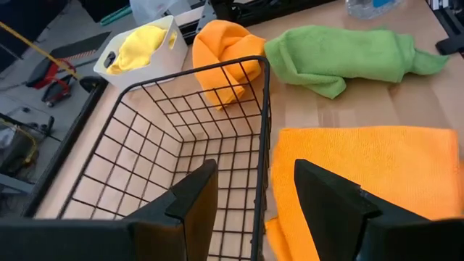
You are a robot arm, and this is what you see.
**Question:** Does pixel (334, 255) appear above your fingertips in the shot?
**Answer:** no

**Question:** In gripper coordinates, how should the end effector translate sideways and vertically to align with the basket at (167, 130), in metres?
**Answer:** 0.139 metres to the left, then 0.094 metres down

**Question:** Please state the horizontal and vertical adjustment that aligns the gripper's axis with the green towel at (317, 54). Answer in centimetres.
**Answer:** 10.7 centimetres to the right, then 4.7 centimetres up

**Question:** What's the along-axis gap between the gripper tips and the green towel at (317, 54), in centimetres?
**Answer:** about 25.2 centimetres

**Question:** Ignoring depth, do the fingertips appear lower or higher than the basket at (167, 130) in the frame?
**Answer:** lower

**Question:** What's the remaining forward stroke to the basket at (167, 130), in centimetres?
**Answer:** about 32.7 centimetres

